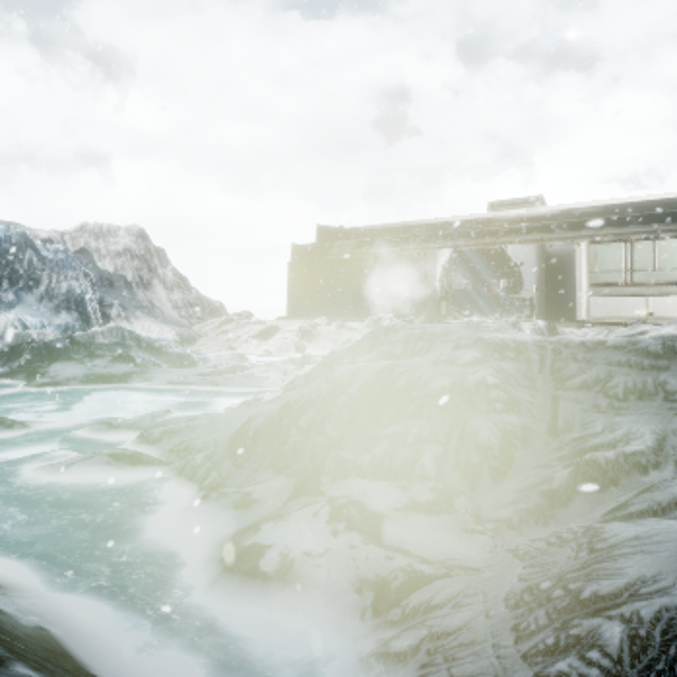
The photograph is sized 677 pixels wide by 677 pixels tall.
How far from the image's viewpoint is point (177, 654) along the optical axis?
11.0ft

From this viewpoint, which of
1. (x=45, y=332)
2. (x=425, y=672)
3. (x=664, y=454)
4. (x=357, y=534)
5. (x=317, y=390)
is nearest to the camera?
(x=425, y=672)

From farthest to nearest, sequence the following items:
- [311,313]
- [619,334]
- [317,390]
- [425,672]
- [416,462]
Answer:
[311,313], [619,334], [317,390], [416,462], [425,672]

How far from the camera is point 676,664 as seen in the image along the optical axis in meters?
2.27

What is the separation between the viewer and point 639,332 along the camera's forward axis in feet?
55.1

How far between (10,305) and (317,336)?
37.3ft

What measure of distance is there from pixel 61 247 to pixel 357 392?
25090 mm

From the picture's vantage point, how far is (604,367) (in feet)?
18.9

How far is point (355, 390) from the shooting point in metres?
5.94

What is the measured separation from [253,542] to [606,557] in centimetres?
222

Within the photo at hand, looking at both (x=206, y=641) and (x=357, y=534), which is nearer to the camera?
(x=206, y=641)

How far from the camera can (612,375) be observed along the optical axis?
5.59 m

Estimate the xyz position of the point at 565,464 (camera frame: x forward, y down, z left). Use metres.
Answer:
(4.52, 0.88, -1.59)

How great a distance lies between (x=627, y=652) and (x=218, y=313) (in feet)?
93.4

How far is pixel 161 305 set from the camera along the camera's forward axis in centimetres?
2800

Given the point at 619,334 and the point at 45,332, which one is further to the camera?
the point at 619,334

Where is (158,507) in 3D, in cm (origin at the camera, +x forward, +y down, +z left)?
(557, 150, 162)

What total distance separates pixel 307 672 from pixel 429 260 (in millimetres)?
22453

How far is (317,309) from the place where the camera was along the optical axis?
2922 cm

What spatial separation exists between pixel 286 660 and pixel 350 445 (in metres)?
2.31

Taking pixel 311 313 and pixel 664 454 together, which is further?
pixel 311 313

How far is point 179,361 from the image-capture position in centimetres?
1625

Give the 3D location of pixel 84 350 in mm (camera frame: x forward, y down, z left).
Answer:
(14932, 277, 6236)
